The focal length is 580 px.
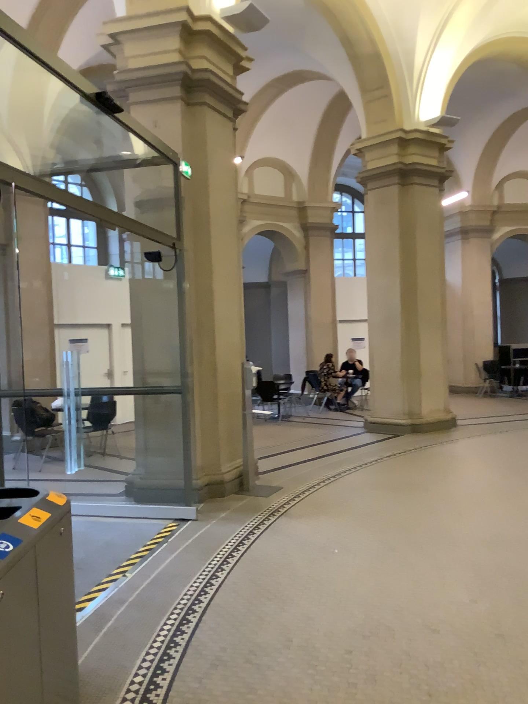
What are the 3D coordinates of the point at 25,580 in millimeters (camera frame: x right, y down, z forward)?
(-714, 685, 1735)

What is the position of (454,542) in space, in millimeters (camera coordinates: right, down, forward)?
(1404, 1427, 4344)

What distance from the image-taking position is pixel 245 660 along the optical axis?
2840 millimetres

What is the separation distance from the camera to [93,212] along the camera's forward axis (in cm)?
389

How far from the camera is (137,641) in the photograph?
3.05 m

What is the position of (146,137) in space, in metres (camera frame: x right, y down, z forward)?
(-0.95, -1.69, 4.65)

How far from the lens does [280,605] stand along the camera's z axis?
339 centimetres

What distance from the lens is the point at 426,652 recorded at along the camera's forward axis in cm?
287

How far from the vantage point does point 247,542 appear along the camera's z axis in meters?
4.47

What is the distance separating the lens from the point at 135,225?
4504 millimetres

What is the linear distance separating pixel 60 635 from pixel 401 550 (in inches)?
112

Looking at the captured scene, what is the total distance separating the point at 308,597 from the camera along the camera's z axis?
3.49 metres

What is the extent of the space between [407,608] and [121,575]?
1.87 m

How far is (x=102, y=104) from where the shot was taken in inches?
156
